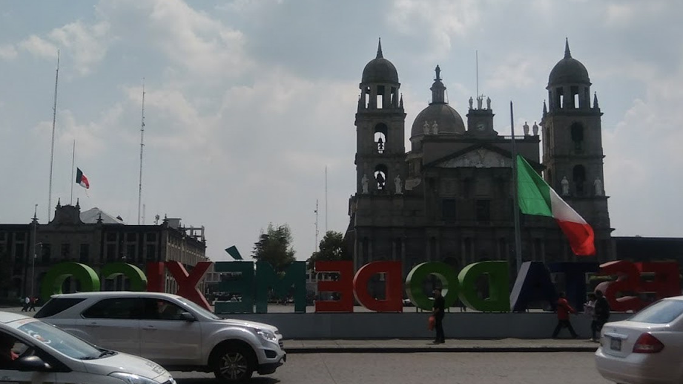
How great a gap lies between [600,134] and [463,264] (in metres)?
18.6

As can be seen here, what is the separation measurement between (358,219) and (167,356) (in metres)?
61.2

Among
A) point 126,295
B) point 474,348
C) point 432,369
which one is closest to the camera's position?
point 126,295

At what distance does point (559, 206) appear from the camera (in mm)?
27231

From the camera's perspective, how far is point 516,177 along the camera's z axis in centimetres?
2927

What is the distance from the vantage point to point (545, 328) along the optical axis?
25.4m

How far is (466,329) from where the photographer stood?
25.1 m

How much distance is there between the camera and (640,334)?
33.9 feet

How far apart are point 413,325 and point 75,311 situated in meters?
14.0

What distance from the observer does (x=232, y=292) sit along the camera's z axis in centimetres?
2524

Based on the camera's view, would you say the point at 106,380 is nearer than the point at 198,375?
Yes

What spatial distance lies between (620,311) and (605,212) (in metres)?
50.8

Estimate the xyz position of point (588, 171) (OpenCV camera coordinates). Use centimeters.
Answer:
(2413, -202, 7535)

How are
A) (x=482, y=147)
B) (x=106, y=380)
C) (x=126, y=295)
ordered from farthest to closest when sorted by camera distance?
(x=482, y=147), (x=126, y=295), (x=106, y=380)

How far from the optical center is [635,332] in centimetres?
1044

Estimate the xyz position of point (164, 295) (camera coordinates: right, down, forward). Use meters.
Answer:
(-3.09, 1.81, 13.25)

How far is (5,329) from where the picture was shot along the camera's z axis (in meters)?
7.46

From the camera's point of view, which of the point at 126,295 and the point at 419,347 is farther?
the point at 419,347

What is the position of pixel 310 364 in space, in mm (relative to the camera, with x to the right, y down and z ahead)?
(-670, 3759, 16629)

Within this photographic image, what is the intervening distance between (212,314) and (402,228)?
61.5m

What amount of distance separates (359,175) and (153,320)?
62.8 m

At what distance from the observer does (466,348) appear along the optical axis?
20857 mm
